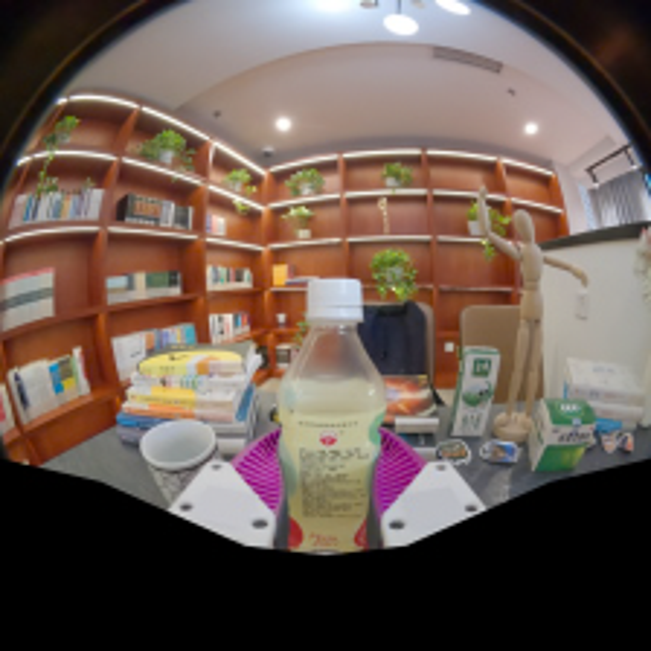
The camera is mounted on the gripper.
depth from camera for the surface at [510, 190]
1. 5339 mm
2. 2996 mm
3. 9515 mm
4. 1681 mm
4
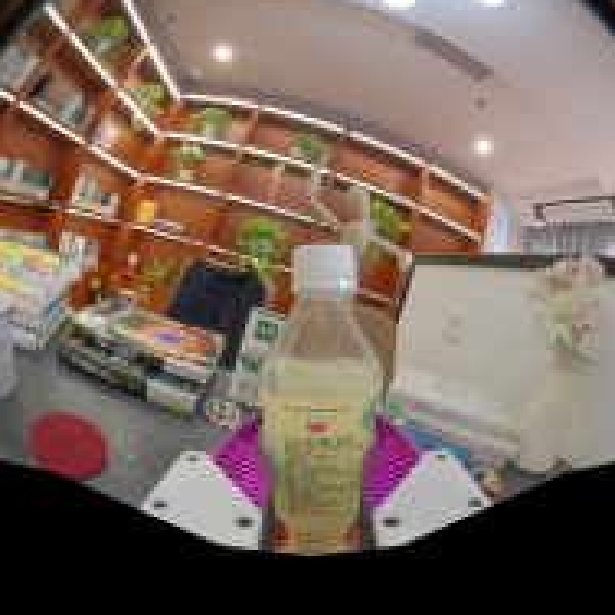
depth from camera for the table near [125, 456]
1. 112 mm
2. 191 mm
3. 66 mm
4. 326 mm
2
